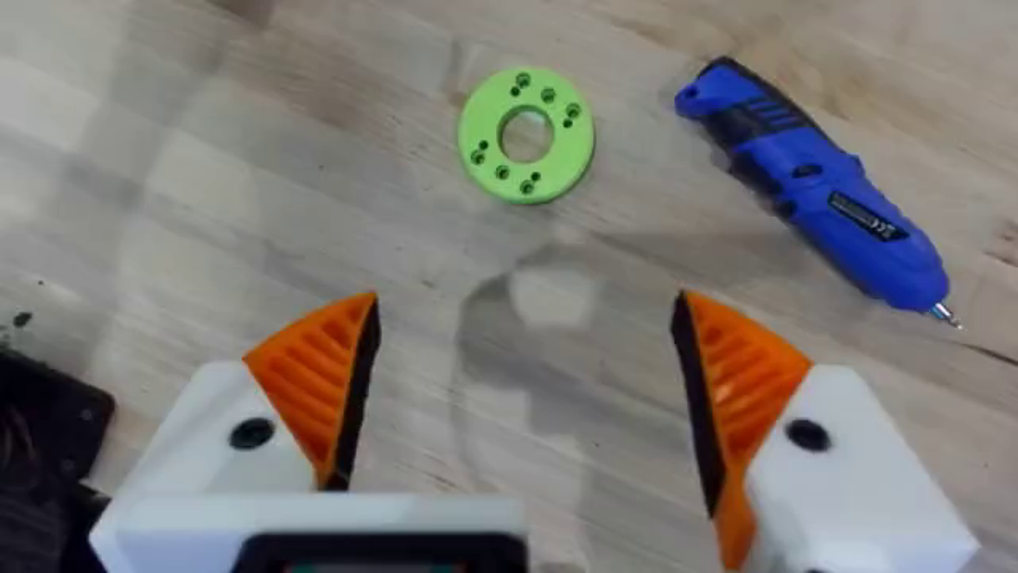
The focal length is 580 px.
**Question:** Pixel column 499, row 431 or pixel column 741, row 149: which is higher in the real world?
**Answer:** Pixel column 741, row 149.

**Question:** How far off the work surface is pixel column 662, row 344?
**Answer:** 0.0cm.

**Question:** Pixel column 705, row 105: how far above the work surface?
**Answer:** 3.2cm.

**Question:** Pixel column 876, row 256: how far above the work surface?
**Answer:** 4.5cm.

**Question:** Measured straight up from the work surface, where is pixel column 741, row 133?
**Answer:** 3.9cm.

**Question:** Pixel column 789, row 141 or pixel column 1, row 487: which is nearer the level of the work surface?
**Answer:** Pixel column 1, row 487.

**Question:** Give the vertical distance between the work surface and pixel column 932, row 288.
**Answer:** 4.1cm.

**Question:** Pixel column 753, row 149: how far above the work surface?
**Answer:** 3.9cm.

